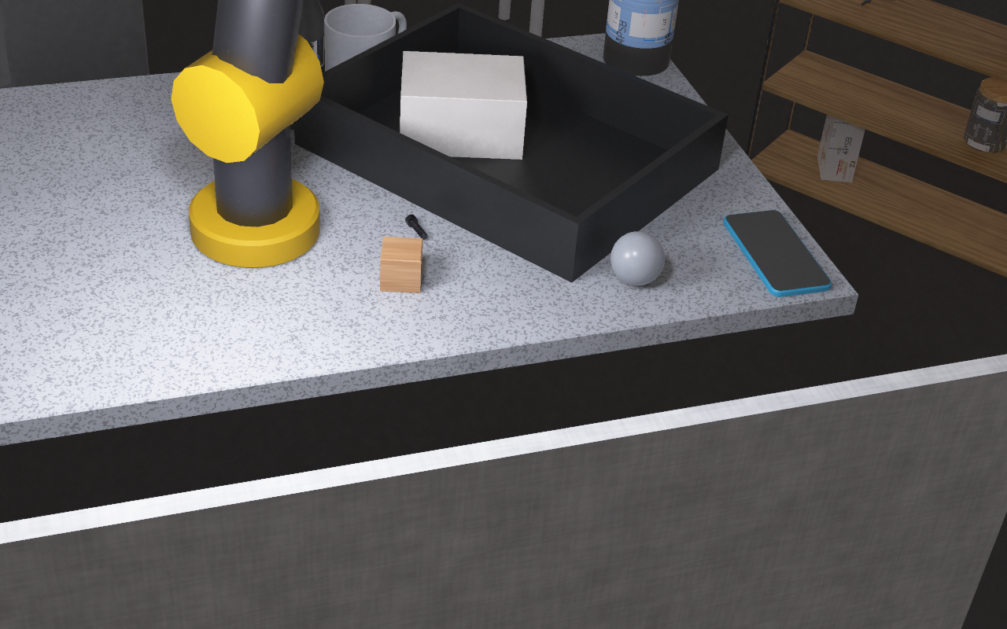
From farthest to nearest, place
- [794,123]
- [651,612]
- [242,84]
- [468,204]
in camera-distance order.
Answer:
[794,123], [468,204], [242,84], [651,612]

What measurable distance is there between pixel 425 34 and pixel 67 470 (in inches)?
38.79

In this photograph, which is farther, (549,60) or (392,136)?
(549,60)

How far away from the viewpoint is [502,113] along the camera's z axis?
5.548 ft

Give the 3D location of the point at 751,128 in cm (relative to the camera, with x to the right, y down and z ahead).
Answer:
(52.3, -39.2, 311.2)

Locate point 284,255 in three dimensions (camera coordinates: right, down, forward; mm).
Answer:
(-228, -61, 1537)

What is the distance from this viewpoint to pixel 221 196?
5.012ft

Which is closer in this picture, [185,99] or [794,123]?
[185,99]

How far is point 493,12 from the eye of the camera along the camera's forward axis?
145.10 inches

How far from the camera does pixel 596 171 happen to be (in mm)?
1721

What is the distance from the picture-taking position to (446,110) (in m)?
1.686

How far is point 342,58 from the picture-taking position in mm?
1808

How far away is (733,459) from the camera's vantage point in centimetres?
121.7

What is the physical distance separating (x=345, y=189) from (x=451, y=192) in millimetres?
136

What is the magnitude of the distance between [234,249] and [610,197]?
393 mm

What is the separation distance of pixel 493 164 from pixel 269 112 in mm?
359

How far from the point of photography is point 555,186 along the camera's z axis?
5.545 feet
